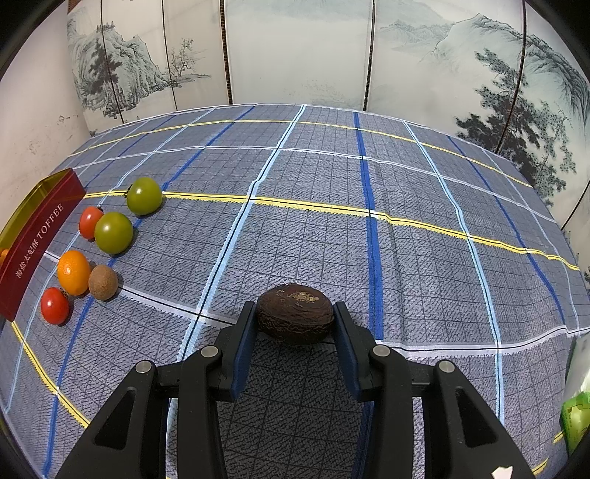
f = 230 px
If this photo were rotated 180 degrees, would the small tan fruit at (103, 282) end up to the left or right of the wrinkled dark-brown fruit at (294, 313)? right
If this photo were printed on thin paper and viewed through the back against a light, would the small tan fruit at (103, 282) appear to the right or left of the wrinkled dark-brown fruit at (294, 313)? right
